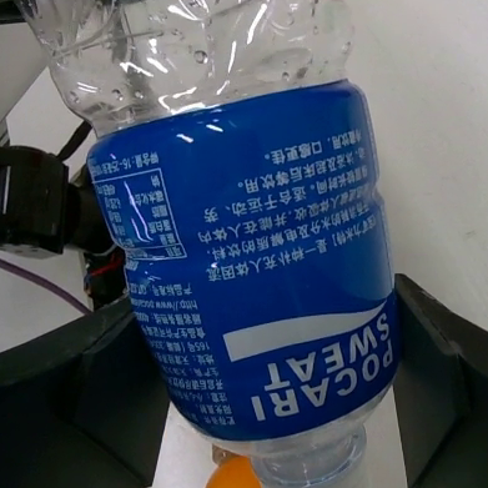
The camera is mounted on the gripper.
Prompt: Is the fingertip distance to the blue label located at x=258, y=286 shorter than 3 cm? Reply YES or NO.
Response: NO

